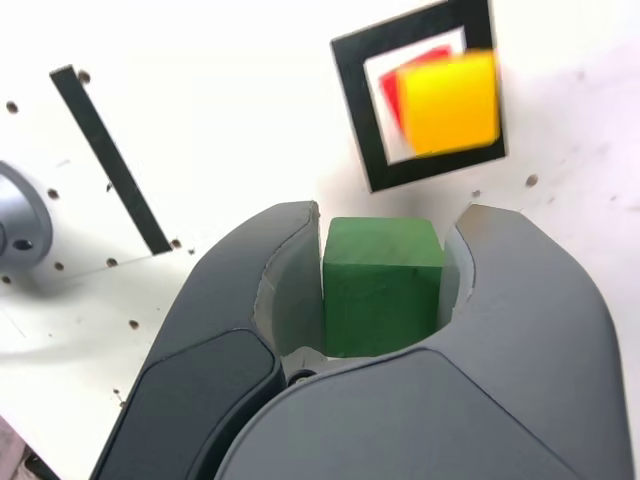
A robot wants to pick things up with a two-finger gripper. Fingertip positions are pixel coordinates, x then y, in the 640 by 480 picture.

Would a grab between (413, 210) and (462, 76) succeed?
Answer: No

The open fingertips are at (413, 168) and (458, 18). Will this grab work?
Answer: Yes

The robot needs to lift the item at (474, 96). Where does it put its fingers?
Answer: [[376, 112], [500, 86]]

